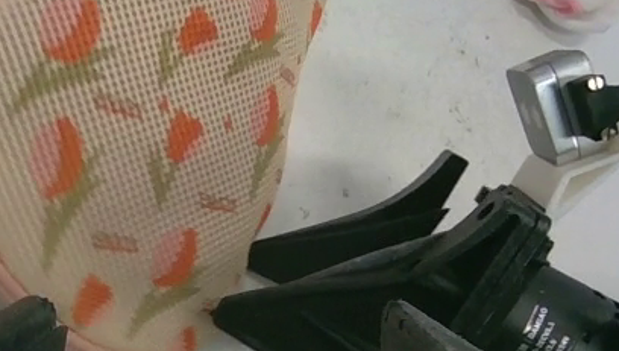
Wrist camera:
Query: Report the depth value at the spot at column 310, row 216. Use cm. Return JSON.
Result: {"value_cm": 39}
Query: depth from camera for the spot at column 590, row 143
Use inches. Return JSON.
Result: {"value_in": 11}
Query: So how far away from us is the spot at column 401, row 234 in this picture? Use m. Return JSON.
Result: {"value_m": 0.34}
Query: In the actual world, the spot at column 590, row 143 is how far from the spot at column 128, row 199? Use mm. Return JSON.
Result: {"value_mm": 183}
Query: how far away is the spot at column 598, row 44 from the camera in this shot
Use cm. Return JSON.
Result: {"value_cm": 70}
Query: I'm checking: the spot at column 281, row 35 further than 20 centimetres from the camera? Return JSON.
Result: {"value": true}
